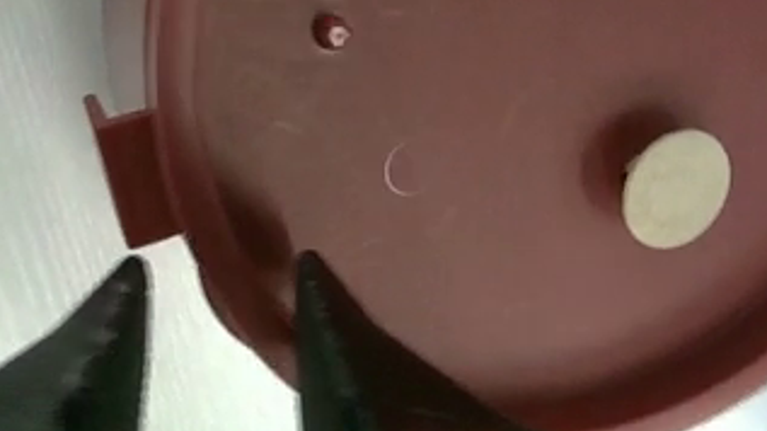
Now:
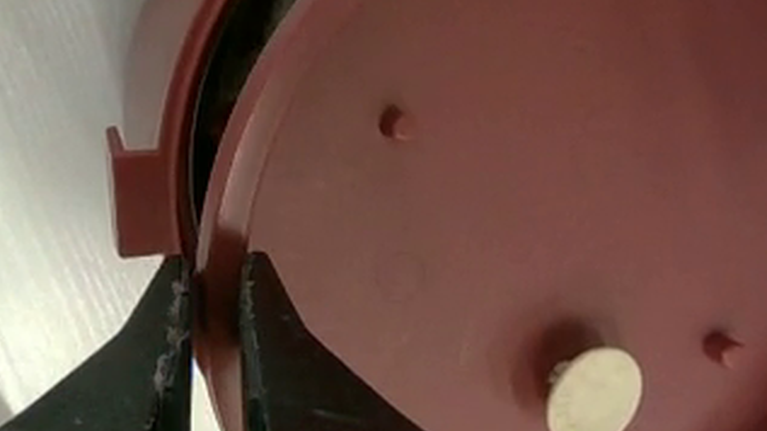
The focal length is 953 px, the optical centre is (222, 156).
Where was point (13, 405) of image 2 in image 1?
out of view
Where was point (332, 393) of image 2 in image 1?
on the gripper
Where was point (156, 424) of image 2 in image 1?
on the gripper
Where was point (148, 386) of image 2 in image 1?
on the gripper
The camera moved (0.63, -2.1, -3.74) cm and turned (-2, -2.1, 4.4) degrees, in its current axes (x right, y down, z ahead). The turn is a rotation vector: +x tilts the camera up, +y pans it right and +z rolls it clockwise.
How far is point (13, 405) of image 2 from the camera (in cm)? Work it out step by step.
Same point in image 1: out of view, so can't triangulate
Depth by eye: about 28.2 cm
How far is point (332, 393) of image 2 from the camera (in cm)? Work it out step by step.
Same point in image 1: it moves with the camera, so can't triangulate
Depth by eye: about 9.0 cm
